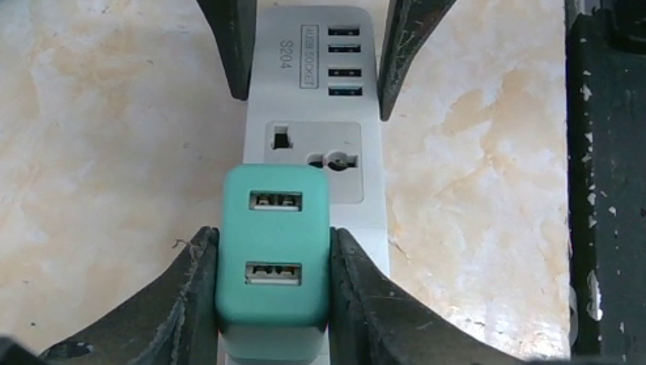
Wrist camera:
**How far away from the viewer does point column 284, row 264 sit?**
Seen from the camera, point column 284, row 264 lies at a depth of 127 millimetres.

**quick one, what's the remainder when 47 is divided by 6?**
The remainder is 5, since 6 times 7 is 42.

**Which one's nearer, point column 356, row 47 or the teal plug at column 272, row 262?**
Of point column 356, row 47 and the teal plug at column 272, row 262, the one in front from the camera's view is the teal plug at column 272, row 262.

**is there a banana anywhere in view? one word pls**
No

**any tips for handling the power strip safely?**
Keep metal tools and liquids away from its open sockets, and unplug it from the wall before moving it.

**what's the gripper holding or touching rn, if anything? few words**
A teal block with two USB ports

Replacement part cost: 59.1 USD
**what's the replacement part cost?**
The replacement part costs 59.1 USD.

